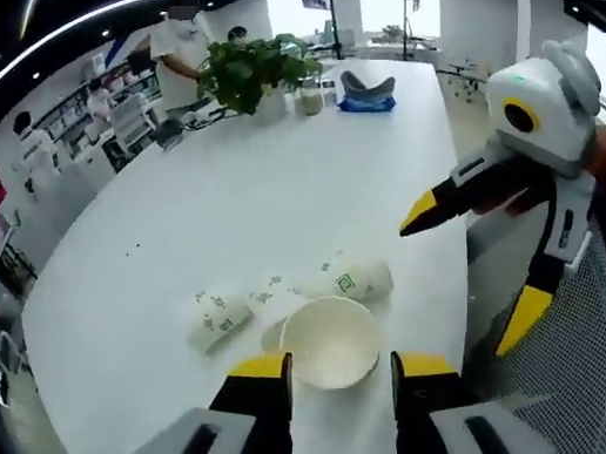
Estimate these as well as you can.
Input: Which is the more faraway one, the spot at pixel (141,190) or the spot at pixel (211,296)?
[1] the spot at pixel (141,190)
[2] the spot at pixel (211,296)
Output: 1
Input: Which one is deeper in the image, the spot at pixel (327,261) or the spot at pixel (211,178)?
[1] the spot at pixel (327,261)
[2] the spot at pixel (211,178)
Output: 2
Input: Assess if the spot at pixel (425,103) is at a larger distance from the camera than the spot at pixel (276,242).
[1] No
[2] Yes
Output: 2
